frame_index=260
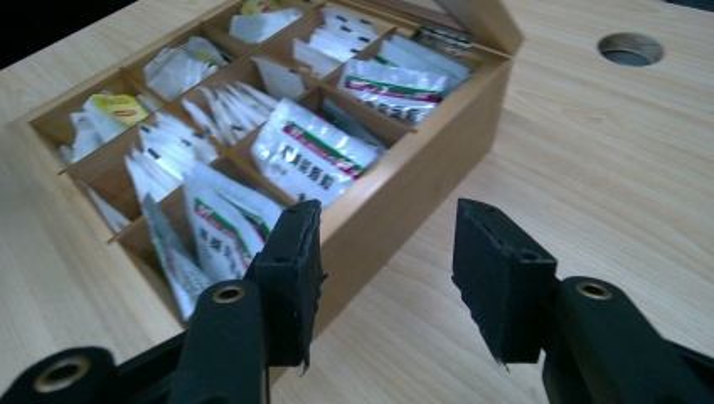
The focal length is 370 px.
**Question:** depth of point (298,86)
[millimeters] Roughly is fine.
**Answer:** About 230 mm

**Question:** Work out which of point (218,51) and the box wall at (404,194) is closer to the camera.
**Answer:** The box wall at (404,194)

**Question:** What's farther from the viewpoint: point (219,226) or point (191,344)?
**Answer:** Point (219,226)

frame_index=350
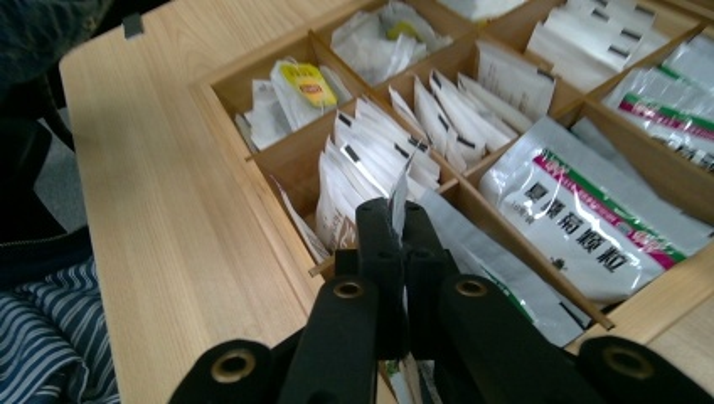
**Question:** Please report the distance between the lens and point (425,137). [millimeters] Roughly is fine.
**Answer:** About 165 mm

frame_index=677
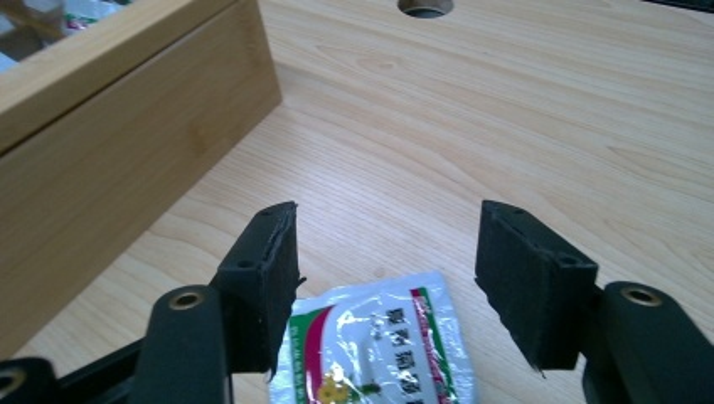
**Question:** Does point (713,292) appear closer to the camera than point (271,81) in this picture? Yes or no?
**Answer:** Yes

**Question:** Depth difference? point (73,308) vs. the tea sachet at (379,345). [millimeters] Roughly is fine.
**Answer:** About 27 mm

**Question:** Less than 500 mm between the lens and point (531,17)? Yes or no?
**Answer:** Yes

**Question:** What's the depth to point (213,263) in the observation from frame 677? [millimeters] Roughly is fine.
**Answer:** About 187 mm

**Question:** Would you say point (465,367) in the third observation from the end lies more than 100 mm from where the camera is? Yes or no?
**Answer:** Yes

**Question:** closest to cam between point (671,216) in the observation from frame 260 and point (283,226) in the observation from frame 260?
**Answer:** Point (283,226) in the observation from frame 260

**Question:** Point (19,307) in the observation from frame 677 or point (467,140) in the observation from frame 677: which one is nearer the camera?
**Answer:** Point (19,307) in the observation from frame 677

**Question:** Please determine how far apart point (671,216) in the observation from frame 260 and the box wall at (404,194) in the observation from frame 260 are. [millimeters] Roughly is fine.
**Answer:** About 170 mm

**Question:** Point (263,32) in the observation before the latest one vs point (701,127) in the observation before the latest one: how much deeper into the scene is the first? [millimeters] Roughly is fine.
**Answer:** About 216 mm

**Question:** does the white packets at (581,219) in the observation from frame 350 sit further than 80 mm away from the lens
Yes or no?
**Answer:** Yes

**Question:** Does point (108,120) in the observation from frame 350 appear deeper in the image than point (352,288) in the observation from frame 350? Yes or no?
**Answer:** Yes

